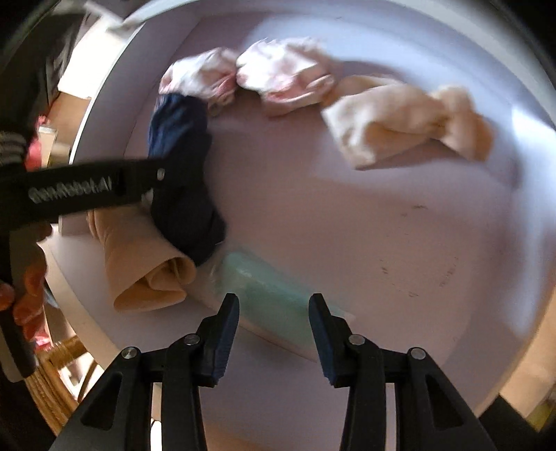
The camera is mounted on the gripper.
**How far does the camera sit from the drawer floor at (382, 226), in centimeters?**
about 17.6 centimeters

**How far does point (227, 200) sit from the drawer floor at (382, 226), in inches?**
about 6.0 inches

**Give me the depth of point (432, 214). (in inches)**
about 6.4 inches

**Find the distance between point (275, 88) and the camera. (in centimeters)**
about 14.7 centimeters

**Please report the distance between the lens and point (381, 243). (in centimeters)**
about 17.7 centimeters

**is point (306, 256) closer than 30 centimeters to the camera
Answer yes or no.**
yes

